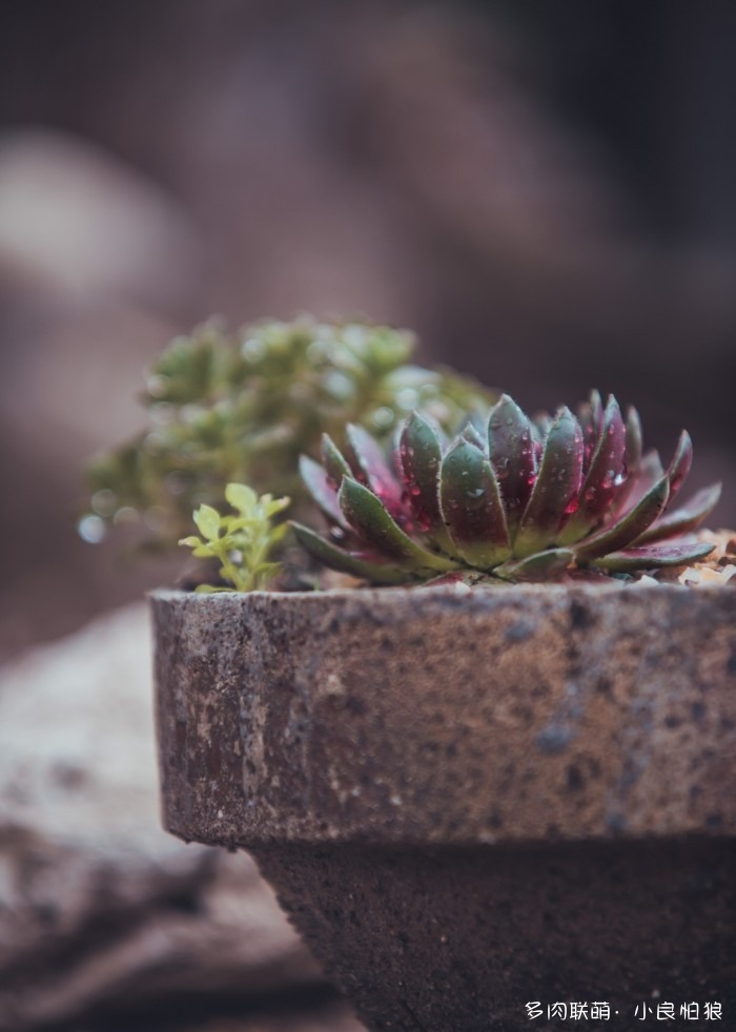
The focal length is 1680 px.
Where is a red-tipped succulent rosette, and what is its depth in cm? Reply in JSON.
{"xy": [505, 498], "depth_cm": 23.8}
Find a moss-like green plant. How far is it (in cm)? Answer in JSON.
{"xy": [265, 414], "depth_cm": 32.3}
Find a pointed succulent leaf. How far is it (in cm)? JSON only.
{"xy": [552, 486], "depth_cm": 23.2}
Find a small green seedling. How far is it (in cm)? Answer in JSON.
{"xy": [240, 538], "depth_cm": 26.1}
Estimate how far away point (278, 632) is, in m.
0.221
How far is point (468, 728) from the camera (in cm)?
20.9
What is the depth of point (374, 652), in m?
0.212
